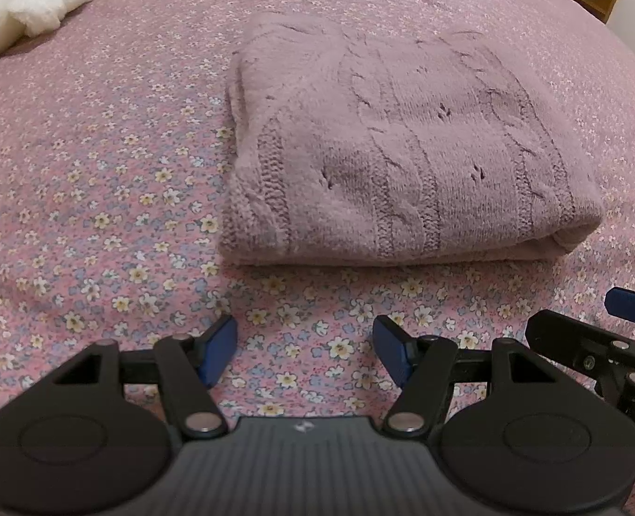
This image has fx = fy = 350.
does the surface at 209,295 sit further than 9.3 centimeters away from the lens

yes

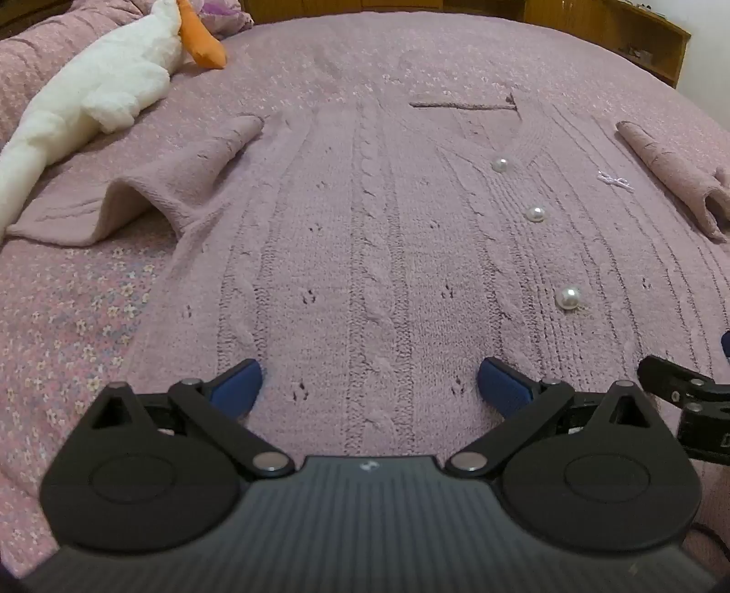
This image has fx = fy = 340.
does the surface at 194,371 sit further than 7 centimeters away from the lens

yes

